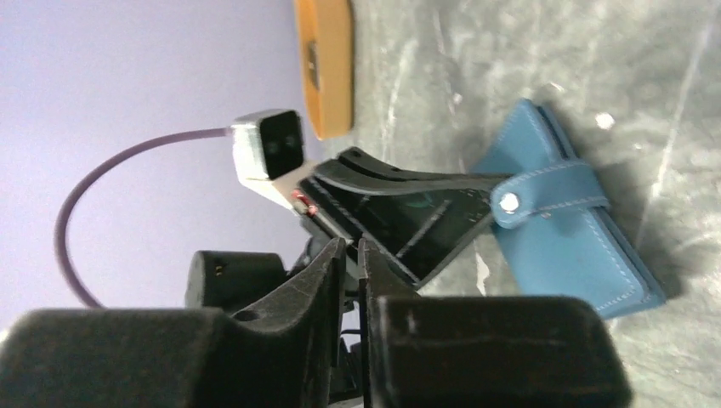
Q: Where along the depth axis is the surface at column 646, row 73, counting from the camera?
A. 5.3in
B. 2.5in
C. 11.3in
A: A.
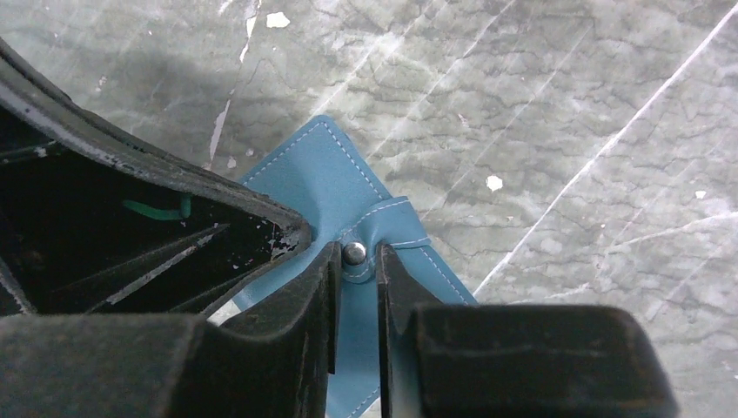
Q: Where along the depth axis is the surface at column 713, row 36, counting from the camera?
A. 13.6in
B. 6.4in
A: B.
